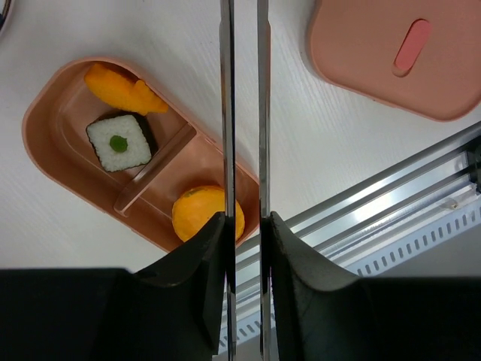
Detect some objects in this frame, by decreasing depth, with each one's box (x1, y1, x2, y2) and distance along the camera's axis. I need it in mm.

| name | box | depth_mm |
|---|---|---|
| metal rail | [236, 123, 481, 329] | 337 |
| pink plastic lid | [308, 0, 481, 121] | 257 |
| round orange food | [172, 186, 245, 242] | 257 |
| sushi roll | [86, 114, 158, 172] | 226 |

